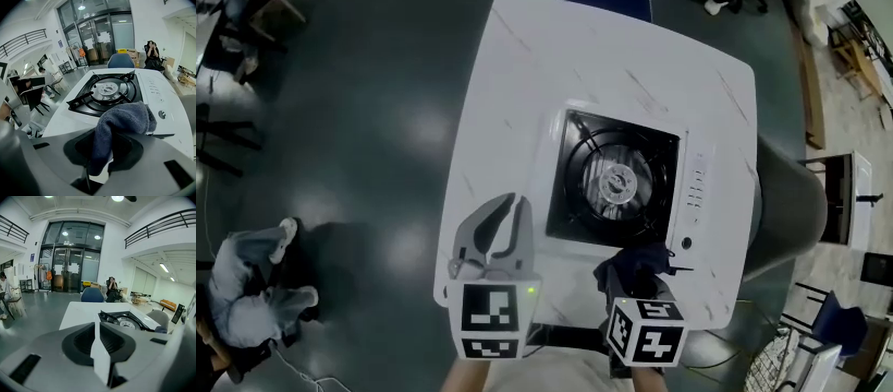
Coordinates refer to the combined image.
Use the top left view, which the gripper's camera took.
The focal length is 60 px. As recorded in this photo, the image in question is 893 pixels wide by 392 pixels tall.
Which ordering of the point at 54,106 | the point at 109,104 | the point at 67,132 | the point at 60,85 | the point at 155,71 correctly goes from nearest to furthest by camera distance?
the point at 109,104 → the point at 67,132 → the point at 155,71 → the point at 54,106 → the point at 60,85

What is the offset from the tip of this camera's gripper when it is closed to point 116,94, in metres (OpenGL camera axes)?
(0.048, 0.067, -0.060)

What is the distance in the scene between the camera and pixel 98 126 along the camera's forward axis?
0.086 meters

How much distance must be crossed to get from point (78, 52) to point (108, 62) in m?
2.788

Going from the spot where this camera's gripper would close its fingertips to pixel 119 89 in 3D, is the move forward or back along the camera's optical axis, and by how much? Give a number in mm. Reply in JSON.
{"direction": "forward", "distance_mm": 68}

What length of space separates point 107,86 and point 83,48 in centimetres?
369.9

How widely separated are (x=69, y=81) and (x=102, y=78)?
2.779 m

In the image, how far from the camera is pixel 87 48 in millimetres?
2557

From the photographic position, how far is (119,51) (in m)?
2.033

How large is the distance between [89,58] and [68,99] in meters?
3.518

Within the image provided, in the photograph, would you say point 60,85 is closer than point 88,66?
Yes

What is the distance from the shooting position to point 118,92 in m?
0.167

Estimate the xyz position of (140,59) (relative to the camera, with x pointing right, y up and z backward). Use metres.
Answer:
(1.571, 1.497, -1.655)

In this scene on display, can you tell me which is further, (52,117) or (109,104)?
(52,117)

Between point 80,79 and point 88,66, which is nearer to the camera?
point 80,79

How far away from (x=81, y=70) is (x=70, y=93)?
10.810 ft

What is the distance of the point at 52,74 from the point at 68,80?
85.7 centimetres

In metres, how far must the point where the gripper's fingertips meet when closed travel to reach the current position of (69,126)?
0.187

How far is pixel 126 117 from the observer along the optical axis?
7.4cm

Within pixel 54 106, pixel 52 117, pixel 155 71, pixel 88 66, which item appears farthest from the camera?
pixel 88 66

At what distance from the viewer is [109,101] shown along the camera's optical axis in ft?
0.487

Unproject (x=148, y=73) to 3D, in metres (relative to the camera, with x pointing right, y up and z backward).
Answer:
(0.391, 0.199, -0.334)

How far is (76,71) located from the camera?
10.623 ft

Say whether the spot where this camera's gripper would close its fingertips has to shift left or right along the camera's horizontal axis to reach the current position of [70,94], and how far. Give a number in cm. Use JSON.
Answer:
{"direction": "left", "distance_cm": 19.0}

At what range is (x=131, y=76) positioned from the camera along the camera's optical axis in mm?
199

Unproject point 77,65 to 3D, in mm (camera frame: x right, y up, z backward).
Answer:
(-1431, 2197, -3616)

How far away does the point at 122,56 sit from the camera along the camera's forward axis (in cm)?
76.5
